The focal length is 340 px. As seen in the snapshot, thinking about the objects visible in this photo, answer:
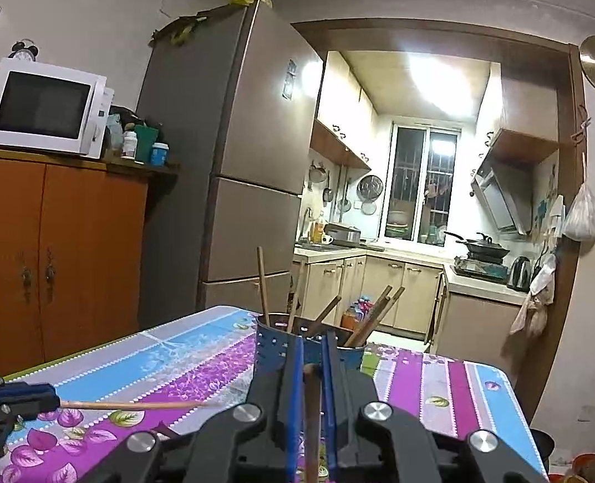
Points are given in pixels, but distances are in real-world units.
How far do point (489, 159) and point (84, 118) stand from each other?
231.2cm

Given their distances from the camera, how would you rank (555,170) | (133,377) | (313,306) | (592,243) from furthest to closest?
(313,306) → (555,170) → (592,243) → (133,377)

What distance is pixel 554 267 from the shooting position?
1241mm

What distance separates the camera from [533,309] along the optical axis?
4.205 ft

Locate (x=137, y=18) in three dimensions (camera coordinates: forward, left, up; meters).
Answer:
(1.179, 0.737, 1.032)

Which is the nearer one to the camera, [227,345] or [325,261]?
[227,345]

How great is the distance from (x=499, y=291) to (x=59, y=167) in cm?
199.0

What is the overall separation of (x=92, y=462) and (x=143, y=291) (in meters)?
1.03

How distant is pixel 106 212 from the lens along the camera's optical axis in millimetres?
951

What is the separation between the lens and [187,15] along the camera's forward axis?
143.0 cm

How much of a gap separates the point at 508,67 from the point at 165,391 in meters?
2.10

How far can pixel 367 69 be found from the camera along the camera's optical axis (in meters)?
2.56

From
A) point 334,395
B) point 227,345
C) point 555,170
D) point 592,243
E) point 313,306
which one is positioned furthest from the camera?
point 313,306

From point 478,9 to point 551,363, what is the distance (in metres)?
1.79

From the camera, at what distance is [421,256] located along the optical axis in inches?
126.25

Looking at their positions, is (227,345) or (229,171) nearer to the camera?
(227,345)

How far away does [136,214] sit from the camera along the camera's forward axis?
42.00 inches

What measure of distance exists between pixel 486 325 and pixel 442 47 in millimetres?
1518

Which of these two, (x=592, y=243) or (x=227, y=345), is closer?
(x=227, y=345)

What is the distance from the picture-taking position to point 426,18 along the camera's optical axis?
1388 mm

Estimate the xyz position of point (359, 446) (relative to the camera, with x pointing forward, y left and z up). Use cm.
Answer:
(6.8, -1.4, -4.7)

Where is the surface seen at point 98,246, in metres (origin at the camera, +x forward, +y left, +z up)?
(0.942, 0.626, -0.007)

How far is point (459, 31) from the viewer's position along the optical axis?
1.32 metres
